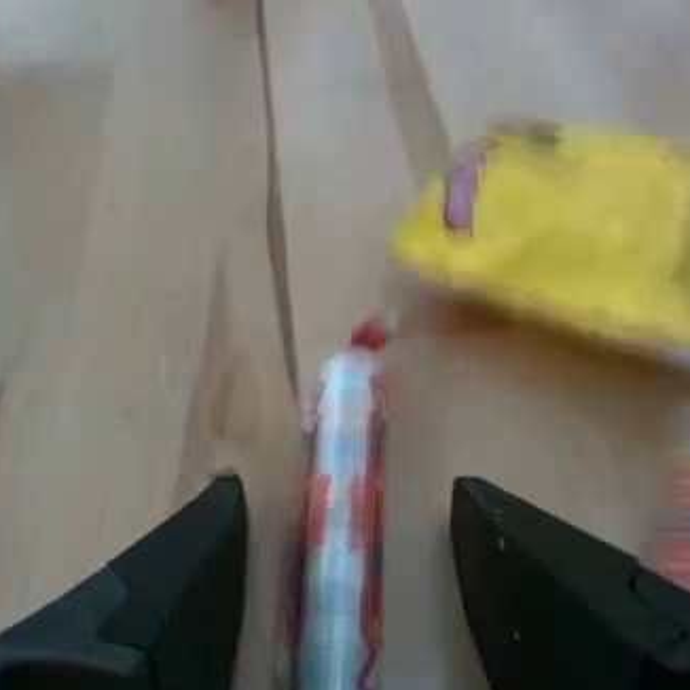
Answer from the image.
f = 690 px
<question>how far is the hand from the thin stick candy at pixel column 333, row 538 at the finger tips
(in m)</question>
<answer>The gap from the gripper tips to the thin stick candy at pixel column 333, row 538 is around 0.013 metres.</answer>
